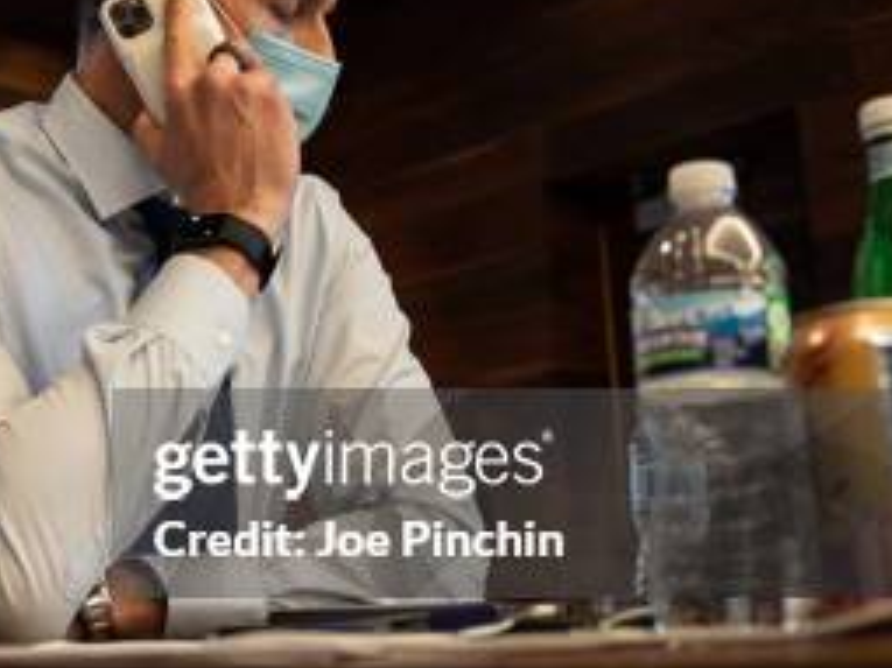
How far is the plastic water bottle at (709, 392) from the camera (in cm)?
67.5
